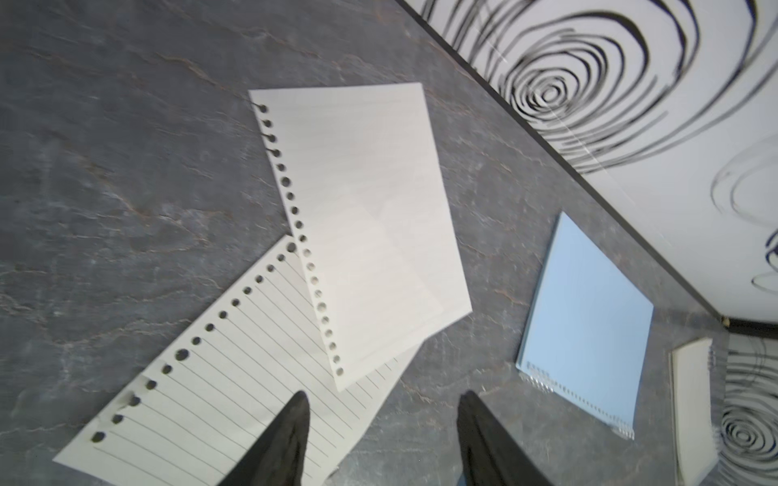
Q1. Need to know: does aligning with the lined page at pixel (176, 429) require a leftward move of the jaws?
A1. Yes

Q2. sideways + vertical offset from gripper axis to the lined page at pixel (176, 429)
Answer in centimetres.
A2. It's 12.2 centimetres left and 7.2 centimetres down in the gripper's frame.

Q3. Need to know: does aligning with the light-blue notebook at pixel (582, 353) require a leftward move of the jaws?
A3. No

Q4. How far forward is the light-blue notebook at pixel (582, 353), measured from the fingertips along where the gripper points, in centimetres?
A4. The light-blue notebook at pixel (582, 353): 18.6 centimetres.

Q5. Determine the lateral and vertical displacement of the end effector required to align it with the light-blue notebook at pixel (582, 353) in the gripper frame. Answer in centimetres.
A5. You'd move 24.6 centimetres right and 18.0 centimetres down.

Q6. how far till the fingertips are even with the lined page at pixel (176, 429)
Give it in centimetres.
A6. That'd be 3.3 centimetres.

